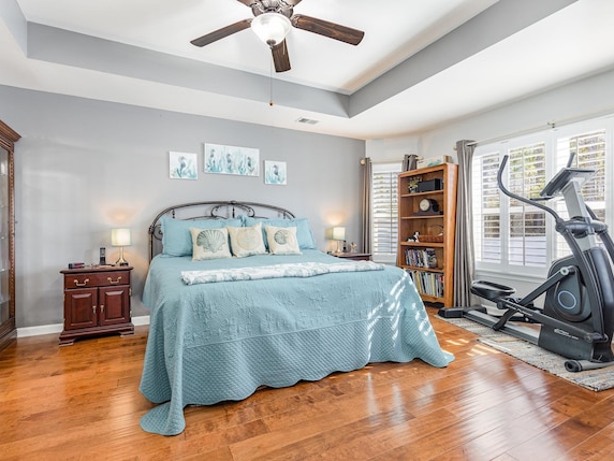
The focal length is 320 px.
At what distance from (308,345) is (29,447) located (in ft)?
5.18

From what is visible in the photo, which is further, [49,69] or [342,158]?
[342,158]

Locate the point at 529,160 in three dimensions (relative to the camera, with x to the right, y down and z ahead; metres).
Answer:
(2.52, -0.79, 3.72)

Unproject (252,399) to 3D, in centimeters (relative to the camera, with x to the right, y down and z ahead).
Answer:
(-35, 108, 204)

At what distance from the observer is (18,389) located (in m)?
2.14

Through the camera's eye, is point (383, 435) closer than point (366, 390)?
Yes

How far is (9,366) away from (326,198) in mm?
3999

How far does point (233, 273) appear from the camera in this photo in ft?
7.31

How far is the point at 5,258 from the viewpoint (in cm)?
307

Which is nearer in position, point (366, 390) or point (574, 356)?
point (366, 390)

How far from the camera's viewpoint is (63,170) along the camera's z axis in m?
3.43

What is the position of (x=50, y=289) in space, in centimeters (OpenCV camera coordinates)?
(-275, 63, 336)

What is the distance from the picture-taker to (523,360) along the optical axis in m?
2.65

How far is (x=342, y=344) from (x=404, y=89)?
2667mm

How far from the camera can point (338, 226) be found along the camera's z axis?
5.08 m

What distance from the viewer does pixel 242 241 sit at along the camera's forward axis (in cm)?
352

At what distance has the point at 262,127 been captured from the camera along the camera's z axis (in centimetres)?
449

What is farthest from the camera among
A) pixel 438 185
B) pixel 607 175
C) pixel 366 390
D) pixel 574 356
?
pixel 438 185

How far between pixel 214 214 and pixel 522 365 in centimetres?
355

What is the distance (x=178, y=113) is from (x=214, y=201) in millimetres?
1170

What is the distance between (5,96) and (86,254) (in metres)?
1.78

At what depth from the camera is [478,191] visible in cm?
428

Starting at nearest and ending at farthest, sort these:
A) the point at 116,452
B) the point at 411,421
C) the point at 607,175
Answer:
1. the point at 116,452
2. the point at 411,421
3. the point at 607,175
